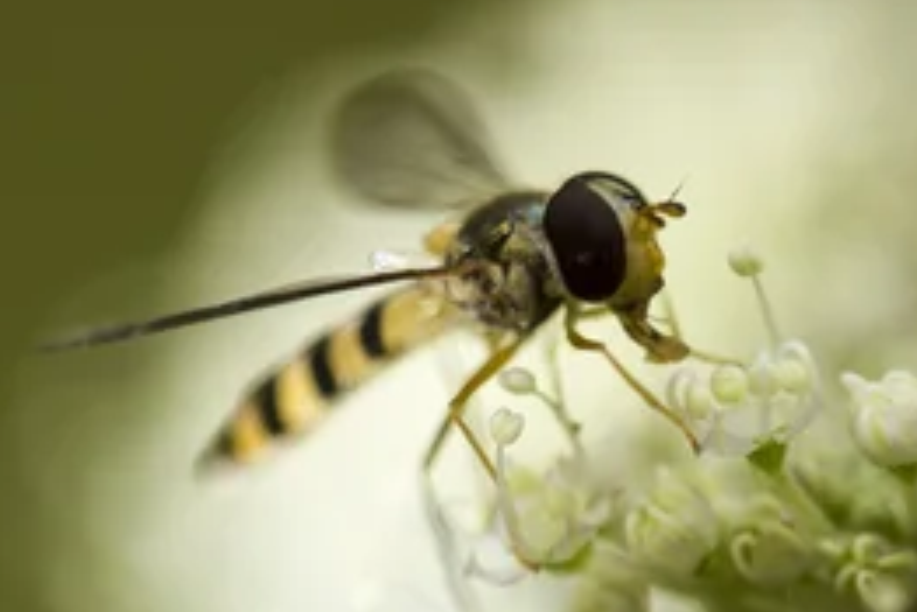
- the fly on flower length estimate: 0.011 m
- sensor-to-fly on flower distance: 0.065 m
